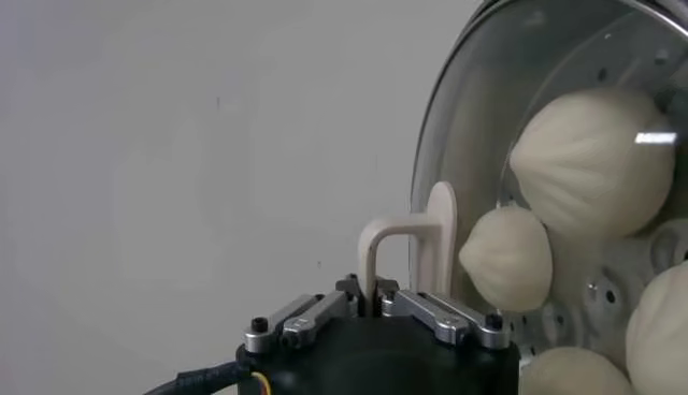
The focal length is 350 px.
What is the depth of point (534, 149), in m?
0.176
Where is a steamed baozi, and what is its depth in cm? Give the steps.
Location: (505, 254)
Endpoints: (484, 216), (539, 305)
Apparent size = √((539 - 484)² + (305 - 216)²) = 105 px
Real size ≈ 7.1 cm
Depth = focal length × real size / apparent size = 350 × 7.1 / 105 = 23.7 cm
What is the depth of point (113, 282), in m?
0.513
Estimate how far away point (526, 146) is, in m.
0.181
